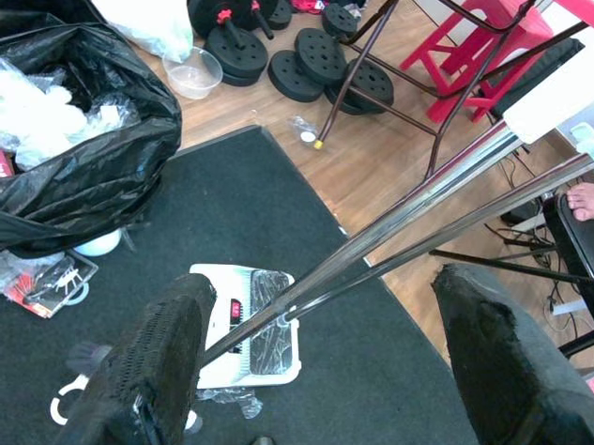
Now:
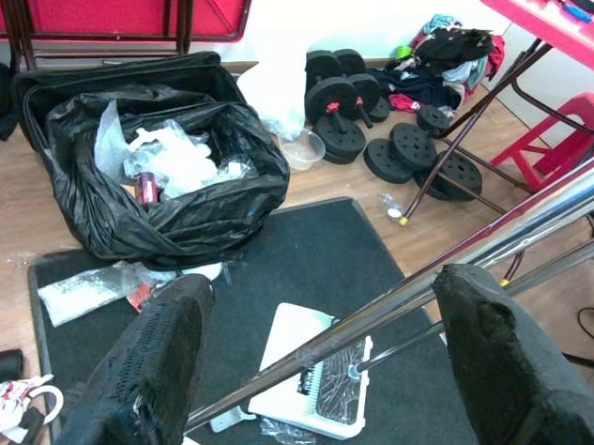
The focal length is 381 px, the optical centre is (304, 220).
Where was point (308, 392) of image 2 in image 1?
[239, 352]
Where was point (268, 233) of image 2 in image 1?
[170, 182]
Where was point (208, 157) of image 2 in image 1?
[70, 103]
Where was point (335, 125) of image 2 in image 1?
[230, 38]
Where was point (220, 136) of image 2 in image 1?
[83, 70]
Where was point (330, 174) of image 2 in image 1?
[232, 99]
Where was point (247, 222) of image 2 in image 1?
[138, 178]
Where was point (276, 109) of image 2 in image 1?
[154, 24]
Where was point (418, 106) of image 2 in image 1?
[322, 6]
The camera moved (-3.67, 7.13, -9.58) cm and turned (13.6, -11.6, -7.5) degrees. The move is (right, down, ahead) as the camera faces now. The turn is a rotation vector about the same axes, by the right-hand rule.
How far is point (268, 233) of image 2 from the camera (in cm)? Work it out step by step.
Same point in image 1: (170, 182)
Lens distortion: small
With the camera's turn undone = (170, 182) rotated by (-13.6, 11.6, 7.5) degrees = (252, 261)
Disparity in y = 261 - 233 = 28 px
Pixels from centre = 261 - 220 = 41 px
Depth = (focal length * move down - pixels from centre * move ahead) / disparity = (381 * 7.13 - 41 * (-9.58)) / 28 = (2716.53 - (-392.78)) / 28 = 3109.31 / 28 = 111.0 cm
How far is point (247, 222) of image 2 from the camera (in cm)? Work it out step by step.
Same point in image 1: (138, 178)
Lens distortion: small
With the camera's turn undone = (138, 178) rotated by (-13.6, 11.6, 7.5) degrees = (224, 254)
Disparity in y = 254 - 222 = 32 px
Pixels from centre = 254 - 220 = 34 px
Depth = (focal length * move down - pixels from centre * move ahead) / disparity = (381 * 7.13 - 34 * (-9.58)) / 32 = (2716.53 - (-325.72)) / 32 = 3042.25 / 32 = 95.1 cm
